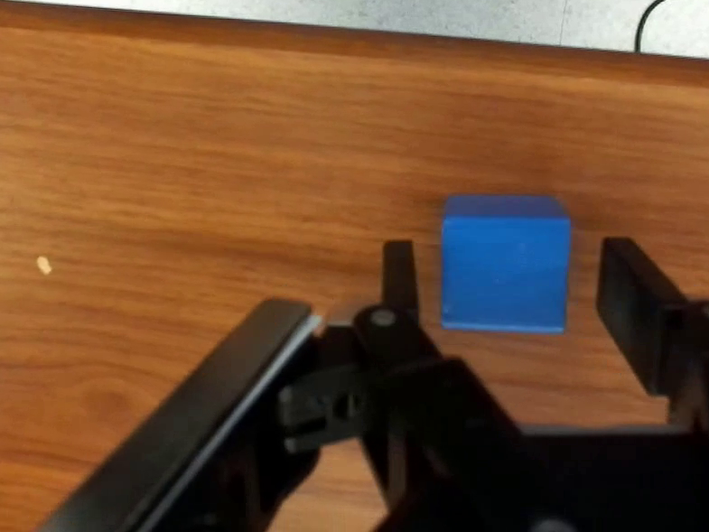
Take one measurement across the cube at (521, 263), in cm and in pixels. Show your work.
Physical size ~ 3.1 cm
Edge pixels: (442, 260), (569, 266)
Size in the image = sqrt((569 - 442)**2 + (266 - 260)**2) = 127 px
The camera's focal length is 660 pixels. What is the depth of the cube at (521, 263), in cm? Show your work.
Depth = focal length * physical size / size in the image = 660 * 3.1 / 127 = 16.1 cm
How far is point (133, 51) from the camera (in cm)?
19.8
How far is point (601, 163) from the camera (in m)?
0.188
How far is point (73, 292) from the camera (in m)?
0.217
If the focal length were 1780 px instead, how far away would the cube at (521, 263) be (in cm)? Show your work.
Depth = focal length * physical size / size in the image = 1780 * 3.1 / 127 = 43.4 cm
